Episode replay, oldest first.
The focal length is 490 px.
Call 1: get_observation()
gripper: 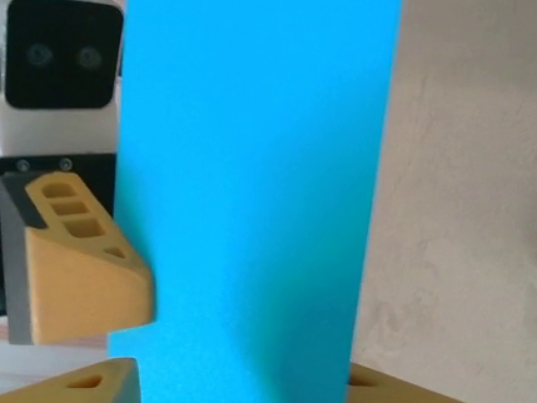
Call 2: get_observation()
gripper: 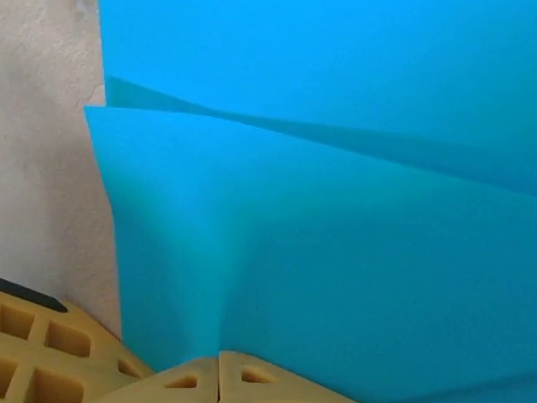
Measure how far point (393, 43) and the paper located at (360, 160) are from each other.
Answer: about 15 mm
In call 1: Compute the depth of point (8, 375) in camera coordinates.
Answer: about 713 mm
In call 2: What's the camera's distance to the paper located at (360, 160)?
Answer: about 67 mm
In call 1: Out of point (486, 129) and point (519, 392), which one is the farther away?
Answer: point (486, 129)
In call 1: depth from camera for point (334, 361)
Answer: about 69 mm
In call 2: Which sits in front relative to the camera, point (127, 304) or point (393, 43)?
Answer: point (393, 43)
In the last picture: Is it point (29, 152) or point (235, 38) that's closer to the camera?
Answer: point (235, 38)
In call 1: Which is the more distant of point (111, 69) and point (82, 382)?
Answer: point (111, 69)
